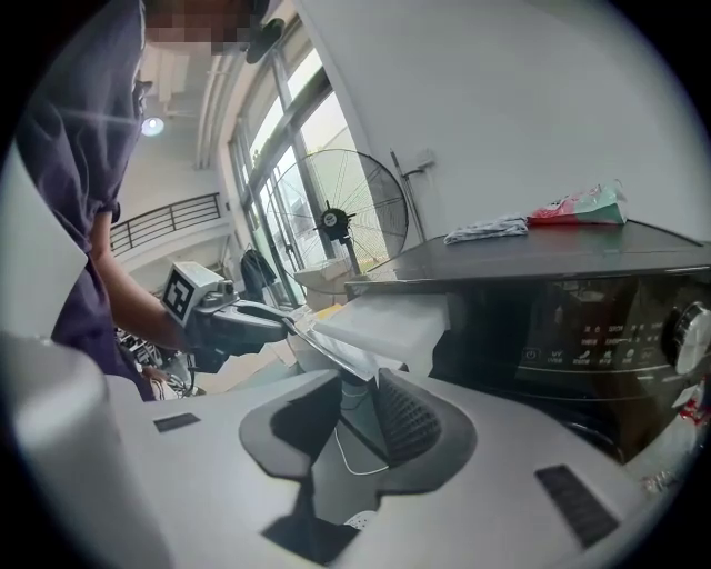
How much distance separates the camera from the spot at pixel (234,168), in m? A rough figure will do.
3.17
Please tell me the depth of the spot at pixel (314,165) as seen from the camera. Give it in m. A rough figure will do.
1.59
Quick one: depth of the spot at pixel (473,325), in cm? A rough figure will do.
16
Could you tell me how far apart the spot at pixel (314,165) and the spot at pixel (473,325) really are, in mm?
2075
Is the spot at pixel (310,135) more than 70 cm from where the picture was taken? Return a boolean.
true
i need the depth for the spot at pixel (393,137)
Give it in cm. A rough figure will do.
76
